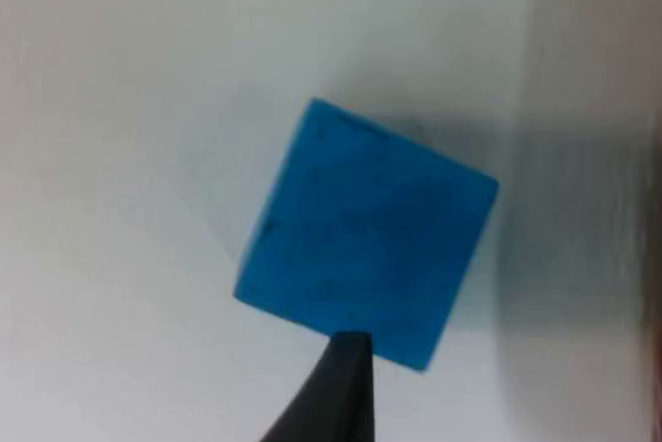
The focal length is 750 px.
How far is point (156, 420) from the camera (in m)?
0.211
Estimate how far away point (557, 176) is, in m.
0.233
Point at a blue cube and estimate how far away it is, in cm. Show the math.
Position in the image: (368, 230)
Endpoints: (327, 335), (404, 139)
Size in the image = √((404 − 327)² + (335 − 139)²) = 211 px
Physical size ≈ 4.9 cm
Depth = focal length × physical size / size in the image = 750 × 4.9 / 211 = 17.4 cm
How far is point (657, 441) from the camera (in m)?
0.176
